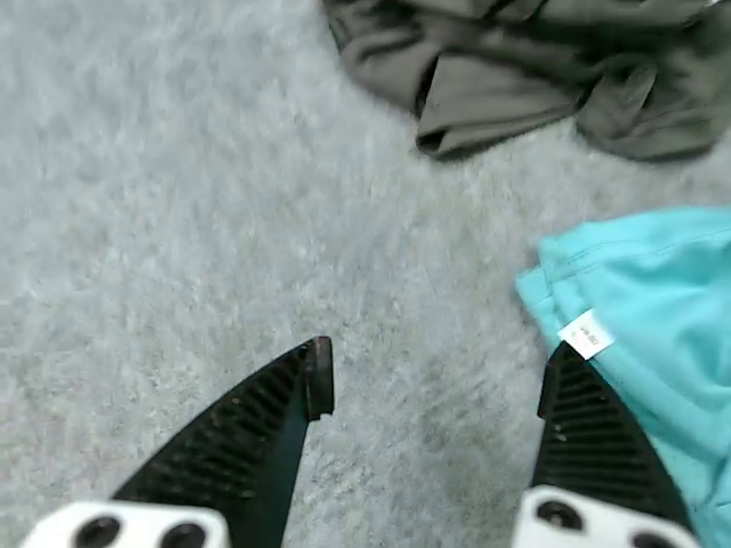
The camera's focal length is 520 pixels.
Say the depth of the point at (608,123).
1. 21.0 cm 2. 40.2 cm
1
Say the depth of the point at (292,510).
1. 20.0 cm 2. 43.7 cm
1
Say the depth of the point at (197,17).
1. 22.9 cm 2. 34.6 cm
1
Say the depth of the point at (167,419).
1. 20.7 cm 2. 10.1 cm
1
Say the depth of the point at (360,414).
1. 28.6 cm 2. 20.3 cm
2
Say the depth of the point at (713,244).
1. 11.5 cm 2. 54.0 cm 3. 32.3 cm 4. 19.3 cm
4
